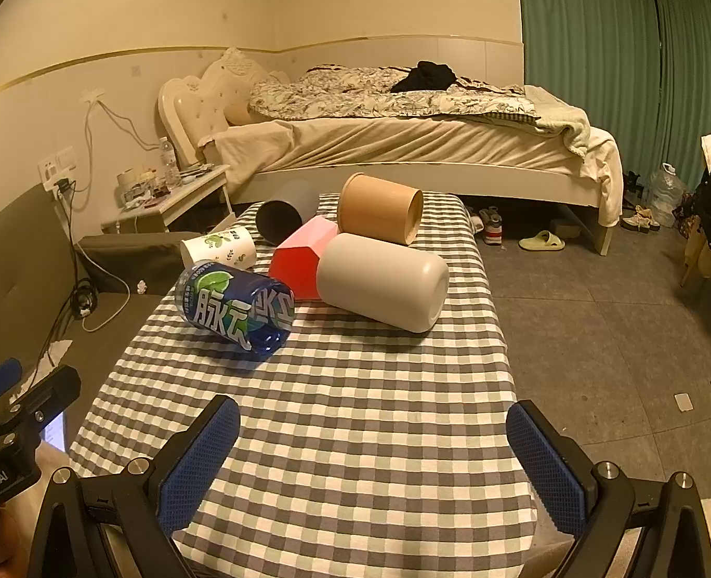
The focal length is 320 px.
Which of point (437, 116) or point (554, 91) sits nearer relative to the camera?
point (437, 116)

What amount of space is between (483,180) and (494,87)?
95.3cm

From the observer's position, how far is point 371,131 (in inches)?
46.51

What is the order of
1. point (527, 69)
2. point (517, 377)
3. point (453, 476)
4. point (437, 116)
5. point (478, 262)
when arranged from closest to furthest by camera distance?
point (453, 476) < point (478, 262) < point (517, 377) < point (437, 116) < point (527, 69)

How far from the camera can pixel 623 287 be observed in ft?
3.416

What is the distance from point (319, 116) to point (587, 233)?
57.67 inches

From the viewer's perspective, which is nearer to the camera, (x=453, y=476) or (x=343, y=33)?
(x=453, y=476)

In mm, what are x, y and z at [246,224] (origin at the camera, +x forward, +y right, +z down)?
(511, -184, -109)

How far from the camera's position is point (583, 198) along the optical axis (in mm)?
1111

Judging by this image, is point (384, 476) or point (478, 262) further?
point (478, 262)

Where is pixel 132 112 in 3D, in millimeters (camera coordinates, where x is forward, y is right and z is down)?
(998, -998, -795)

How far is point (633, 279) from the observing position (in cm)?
107.5

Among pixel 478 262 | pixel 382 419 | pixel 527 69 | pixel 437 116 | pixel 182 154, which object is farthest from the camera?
pixel 527 69

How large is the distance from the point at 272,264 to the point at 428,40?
2.693m

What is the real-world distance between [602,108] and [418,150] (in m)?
2.371

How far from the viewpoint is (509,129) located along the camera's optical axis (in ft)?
3.480

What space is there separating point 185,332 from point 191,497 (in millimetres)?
279

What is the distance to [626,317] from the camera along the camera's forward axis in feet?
2.947

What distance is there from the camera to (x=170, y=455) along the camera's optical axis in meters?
0.068

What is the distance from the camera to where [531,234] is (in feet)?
4.616

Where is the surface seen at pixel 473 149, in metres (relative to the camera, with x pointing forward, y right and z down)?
(1.140, 0.466, -0.569)

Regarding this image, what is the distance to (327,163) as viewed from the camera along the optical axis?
1272 mm

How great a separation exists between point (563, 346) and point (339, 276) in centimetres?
90.7
